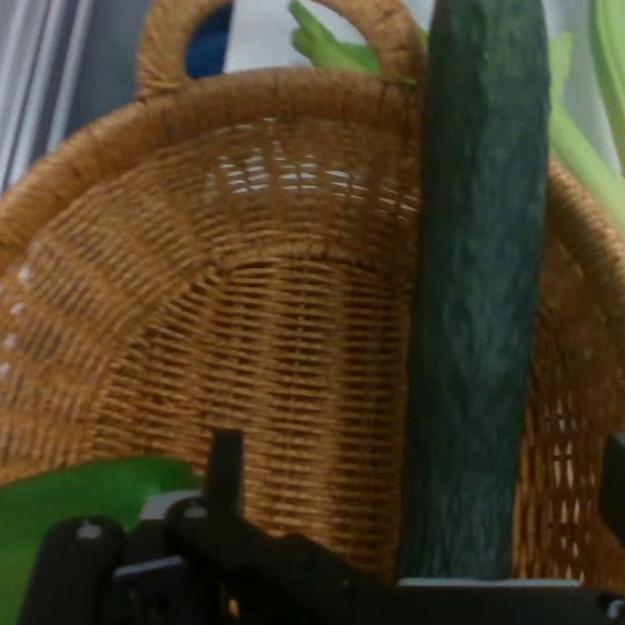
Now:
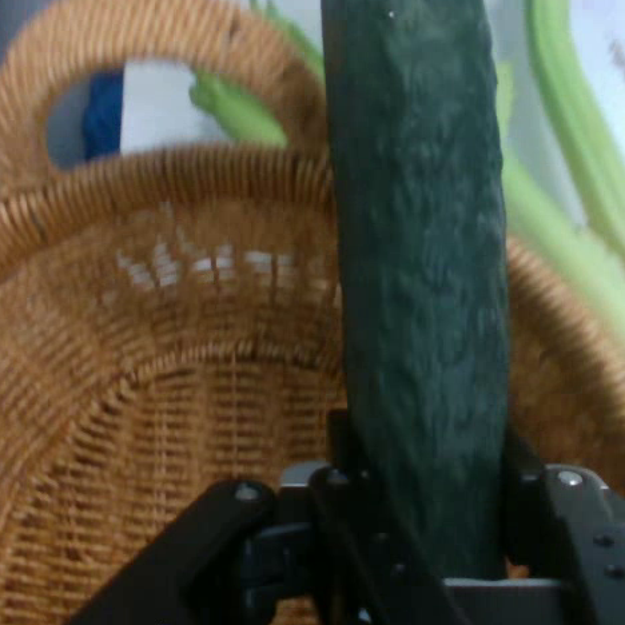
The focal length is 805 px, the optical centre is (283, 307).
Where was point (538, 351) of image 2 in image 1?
[566, 257]
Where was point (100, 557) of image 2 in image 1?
[180, 404]
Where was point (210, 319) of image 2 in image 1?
[289, 224]
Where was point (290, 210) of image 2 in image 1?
[373, 132]
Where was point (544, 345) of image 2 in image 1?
[571, 253]
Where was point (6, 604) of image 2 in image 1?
[97, 434]
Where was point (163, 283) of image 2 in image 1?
[254, 189]
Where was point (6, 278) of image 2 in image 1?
[132, 166]
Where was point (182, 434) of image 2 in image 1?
[256, 314]
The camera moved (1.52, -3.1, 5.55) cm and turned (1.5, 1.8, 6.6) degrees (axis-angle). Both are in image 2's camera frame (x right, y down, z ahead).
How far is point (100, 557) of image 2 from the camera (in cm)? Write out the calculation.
In image 1: (180, 404)
Lens distortion: small
Corrected for the turn = (180, 404) rotated by (-1.5, -1.8, -6.6) degrees = (167, 439)
Shift in y = 439 - 557 = -118 px
Pixels from centre = 439 - 307 = 132 px
Depth = (focal length * move down - pixels from centre * move ahead) / shift = (805 * (-3.1) - 132 * 5.55) / (-118) = (-2495.5 - 732.6) / (-118) = -3228.1 / (-118) = 27.4 cm
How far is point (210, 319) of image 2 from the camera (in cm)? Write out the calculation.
In image 1: (289, 224)
Lens distortion: small
Corrected for the turn = (289, 224) rotated by (-1.5, -1.8, -6.6) degrees = (255, 246)
Shift in y = 246 - 319 = -73 px
Pixels from centre = 246 - 307 = -61 px
Depth = (focal length * move down - pixels from centre * move ahead) / shift = (805 * (-3.1) - (-61) * 5.55) / (-73) = (-2495.5 - (-338.55)) / (-73) = -2156.95 / (-73) = 29.5 cm
